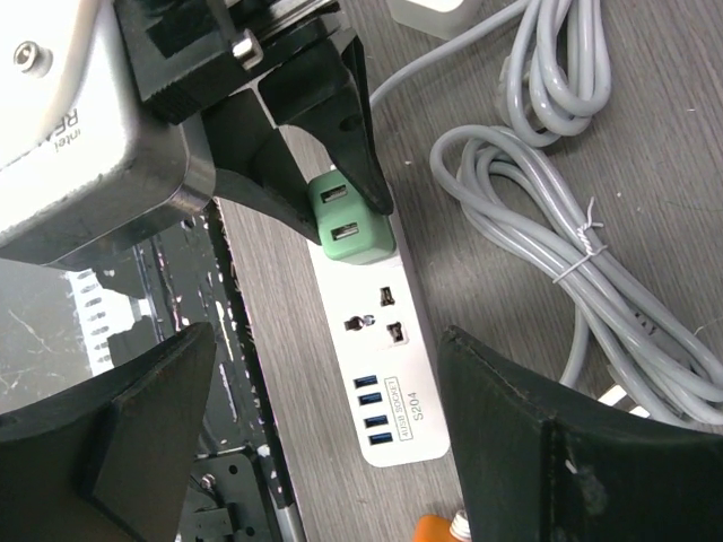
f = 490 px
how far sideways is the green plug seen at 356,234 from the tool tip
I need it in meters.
Right by 0.014 meters
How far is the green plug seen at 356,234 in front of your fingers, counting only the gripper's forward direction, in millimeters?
72 millimeters
